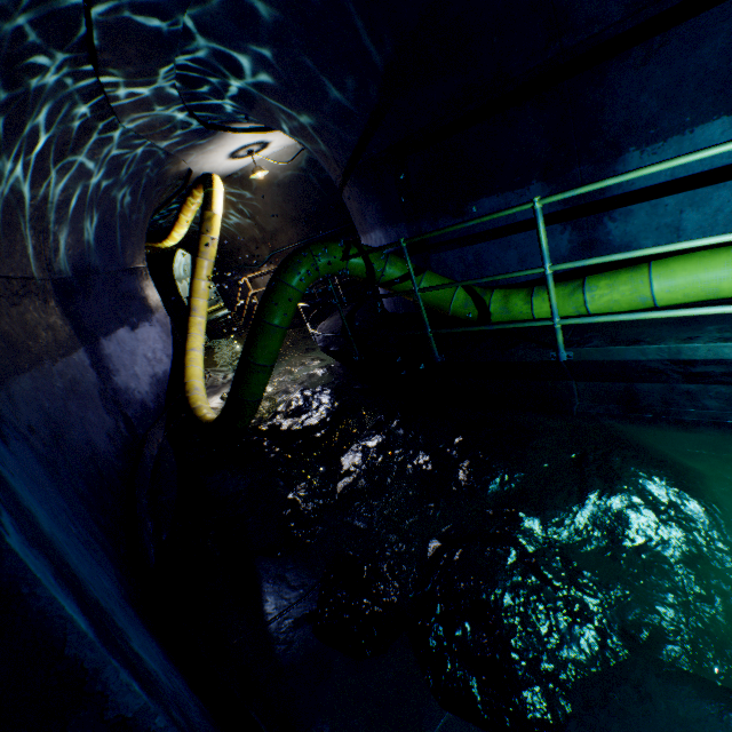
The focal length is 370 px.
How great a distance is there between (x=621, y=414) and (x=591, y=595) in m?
1.71

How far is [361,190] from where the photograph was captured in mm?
5266

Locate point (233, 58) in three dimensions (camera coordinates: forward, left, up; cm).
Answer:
(416, 150, 349)

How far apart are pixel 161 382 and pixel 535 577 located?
692 centimetres

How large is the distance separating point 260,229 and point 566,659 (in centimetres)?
1276

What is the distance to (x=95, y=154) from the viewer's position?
5.21 meters

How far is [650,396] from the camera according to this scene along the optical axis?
310 centimetres

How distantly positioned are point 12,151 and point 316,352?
5754mm

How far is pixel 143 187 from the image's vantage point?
6.93m

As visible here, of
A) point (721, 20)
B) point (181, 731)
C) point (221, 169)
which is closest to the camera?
point (181, 731)

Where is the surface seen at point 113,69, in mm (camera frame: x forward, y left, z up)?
(3764, 2593, 3052)

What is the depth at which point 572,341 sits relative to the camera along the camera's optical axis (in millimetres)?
3188

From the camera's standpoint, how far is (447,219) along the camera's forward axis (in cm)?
463

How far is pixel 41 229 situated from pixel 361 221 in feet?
14.0

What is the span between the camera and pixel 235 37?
385 centimetres

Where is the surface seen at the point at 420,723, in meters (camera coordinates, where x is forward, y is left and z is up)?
(1.78, -0.26, -1.74)

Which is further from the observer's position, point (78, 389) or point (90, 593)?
point (78, 389)

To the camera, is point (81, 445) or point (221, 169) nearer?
point (81, 445)

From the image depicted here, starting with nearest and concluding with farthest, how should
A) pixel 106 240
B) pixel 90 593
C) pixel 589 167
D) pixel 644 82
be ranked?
pixel 90 593, pixel 644 82, pixel 589 167, pixel 106 240

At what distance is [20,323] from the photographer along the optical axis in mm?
3719

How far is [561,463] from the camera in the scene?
119 inches

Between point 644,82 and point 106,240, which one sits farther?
point 106,240

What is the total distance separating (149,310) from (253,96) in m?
4.53
